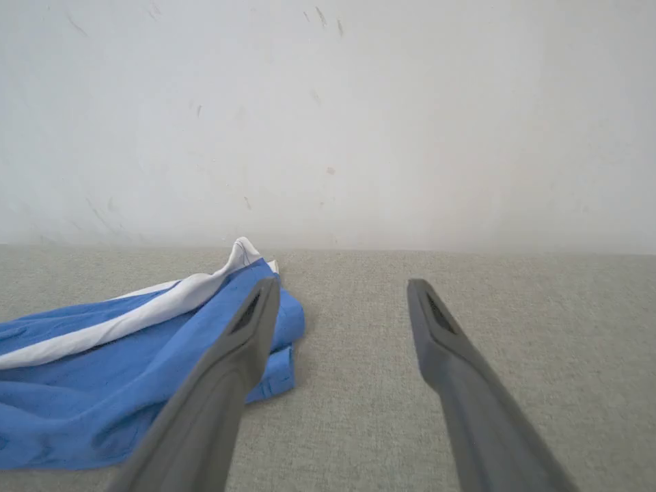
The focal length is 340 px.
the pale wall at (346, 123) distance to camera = 38.0cm.
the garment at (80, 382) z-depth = 23.0cm.
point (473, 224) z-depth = 42.1cm.
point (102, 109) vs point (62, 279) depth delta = 6.1cm.
